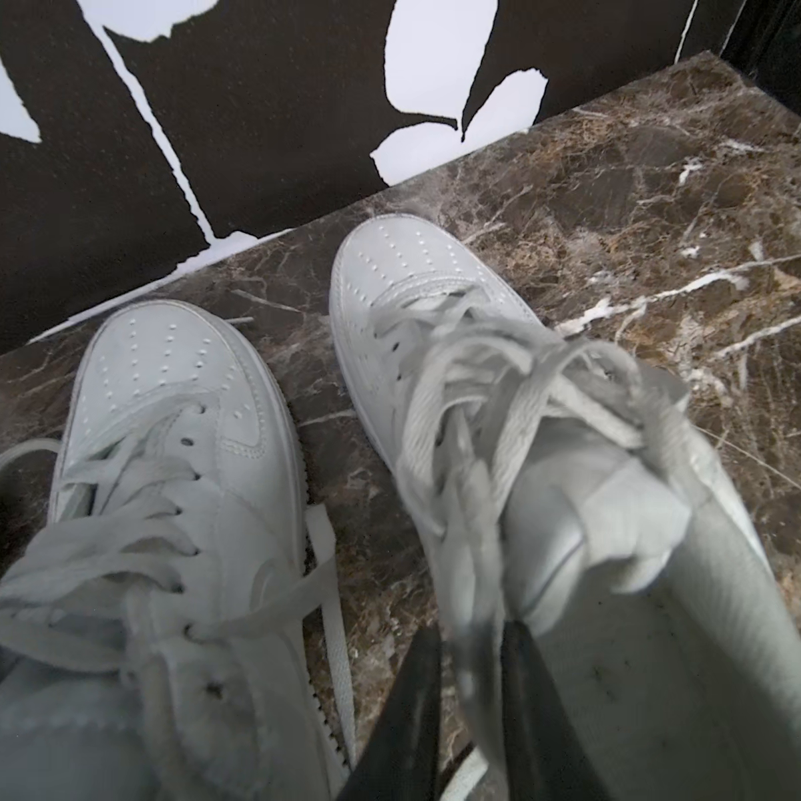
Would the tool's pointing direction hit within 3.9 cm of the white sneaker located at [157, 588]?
No.
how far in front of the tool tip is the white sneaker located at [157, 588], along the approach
About 1.0 cm, forward only.
